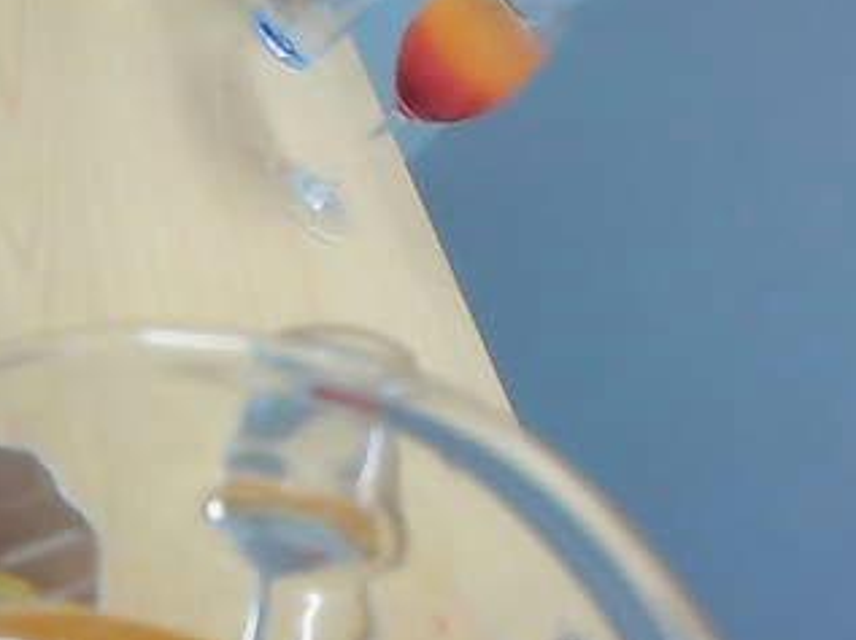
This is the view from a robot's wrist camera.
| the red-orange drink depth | 0.729 metres |
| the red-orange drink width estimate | 0.091 metres |
